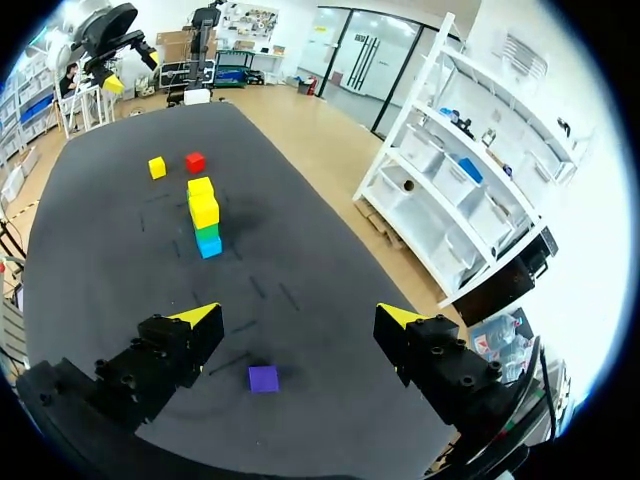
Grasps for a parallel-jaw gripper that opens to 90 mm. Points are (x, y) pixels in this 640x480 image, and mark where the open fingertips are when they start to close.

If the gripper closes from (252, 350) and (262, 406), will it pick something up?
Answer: Yes

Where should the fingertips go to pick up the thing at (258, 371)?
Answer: [[239, 379], [283, 377]]

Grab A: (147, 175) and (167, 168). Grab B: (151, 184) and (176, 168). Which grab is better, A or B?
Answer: A

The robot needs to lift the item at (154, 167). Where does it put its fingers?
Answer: [[146, 175], [168, 167]]

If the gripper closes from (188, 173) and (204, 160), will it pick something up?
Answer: Yes

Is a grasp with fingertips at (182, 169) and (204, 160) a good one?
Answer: Yes

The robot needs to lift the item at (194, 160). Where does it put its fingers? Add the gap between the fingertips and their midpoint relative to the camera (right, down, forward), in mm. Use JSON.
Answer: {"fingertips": [[183, 174], [211, 161]], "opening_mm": 73, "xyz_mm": [-225, -136, 383]}

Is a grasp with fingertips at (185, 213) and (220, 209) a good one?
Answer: Yes

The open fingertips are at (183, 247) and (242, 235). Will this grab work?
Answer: No

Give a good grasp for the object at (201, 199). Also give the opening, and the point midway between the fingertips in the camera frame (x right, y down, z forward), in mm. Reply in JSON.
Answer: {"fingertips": [[183, 217], [222, 207]], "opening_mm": 56, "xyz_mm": [-138, -28, 257]}

